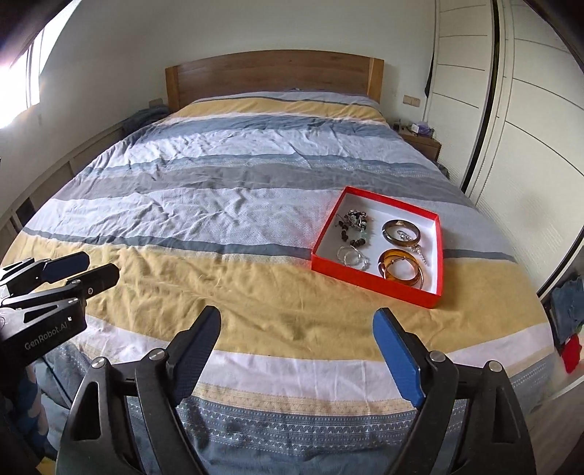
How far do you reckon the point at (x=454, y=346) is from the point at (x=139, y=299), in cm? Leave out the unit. 46.5
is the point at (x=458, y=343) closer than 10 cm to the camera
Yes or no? No
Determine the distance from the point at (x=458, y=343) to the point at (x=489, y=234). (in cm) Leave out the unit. 37.1
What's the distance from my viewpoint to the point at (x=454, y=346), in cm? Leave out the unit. 23.7
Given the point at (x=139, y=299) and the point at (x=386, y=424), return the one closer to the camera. point at (x=386, y=424)
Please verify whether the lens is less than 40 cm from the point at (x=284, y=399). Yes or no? Yes
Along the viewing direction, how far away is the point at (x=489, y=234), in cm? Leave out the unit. 42.6
